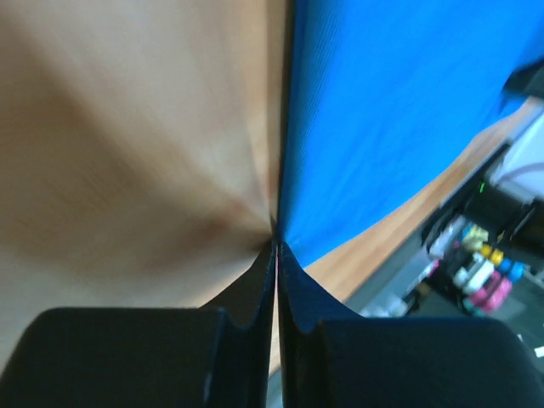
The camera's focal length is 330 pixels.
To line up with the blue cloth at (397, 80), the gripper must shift right.
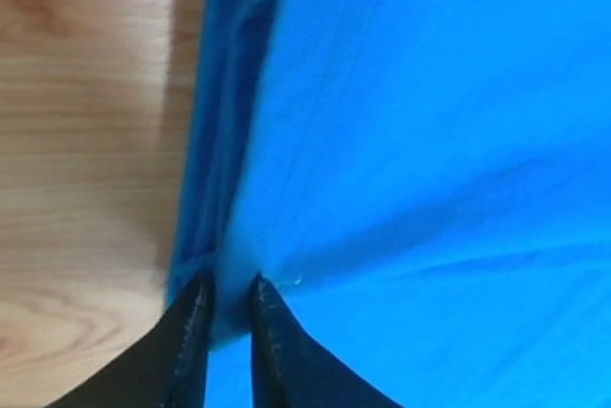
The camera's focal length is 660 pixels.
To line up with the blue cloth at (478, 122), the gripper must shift right.
